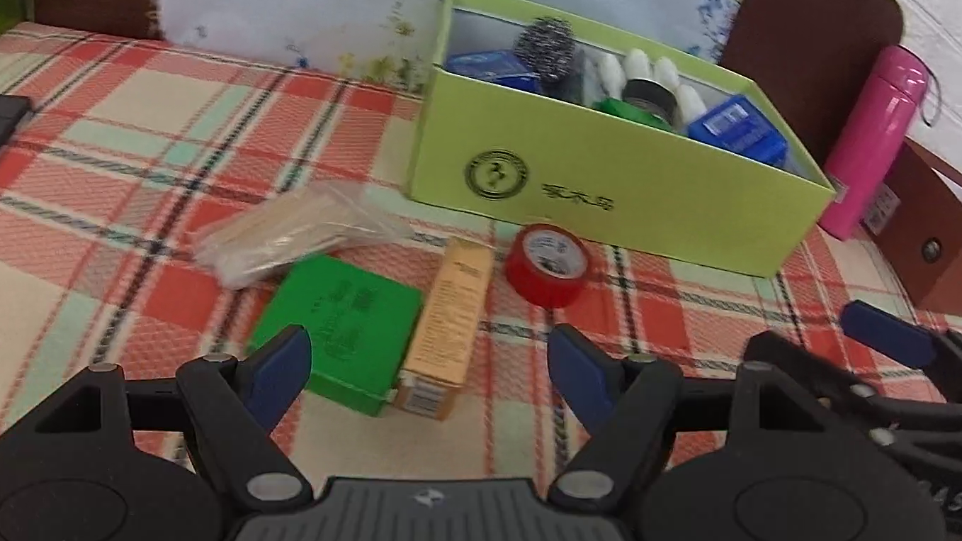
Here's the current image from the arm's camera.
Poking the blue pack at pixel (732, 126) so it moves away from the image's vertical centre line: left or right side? left
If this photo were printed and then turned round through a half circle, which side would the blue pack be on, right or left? left
